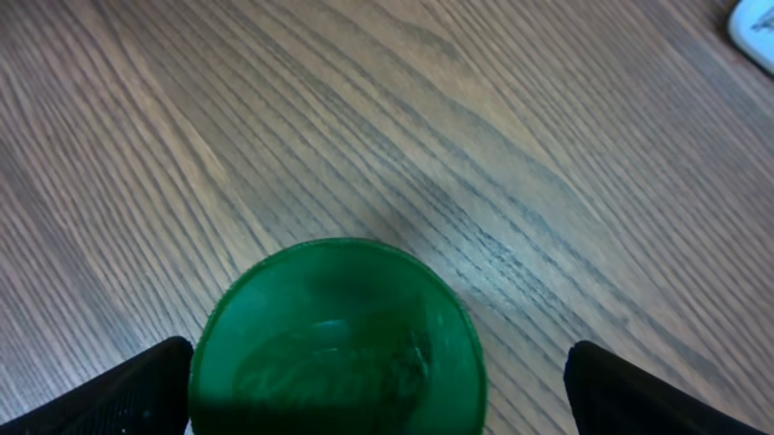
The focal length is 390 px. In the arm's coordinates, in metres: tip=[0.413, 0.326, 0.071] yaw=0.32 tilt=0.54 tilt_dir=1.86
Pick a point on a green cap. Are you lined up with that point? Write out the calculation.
Green cap: at (336, 354)
Where the gripper would land: (382, 359)
Gap right in the picture: about -0.010 m
Gap up in the picture: about 0.003 m
Picture right, in the arm's axes = (cos(yaw), sin(yaw)) = (cos(0.32), sin(0.32)) = (0.949, 0.315)
Picture up, in the arm's axes = (-sin(yaw), cos(yaw)) = (-0.315, 0.949)
Move = gap right * picture right + gap up * picture up = -0.010 * (0.949, 0.315) + 0.003 * (-0.315, 0.949) = (-0.010, 0.000) m
New position = tip + move = (0.413, 0.326) + (-0.010, 0.000) = (0.403, 0.326) m
Length of the move = sqrt((-0.010)^2 + 0.000^2) = 0.010 m
Lined up (within 0.02 m)? 0.010 < 0.02, so yes
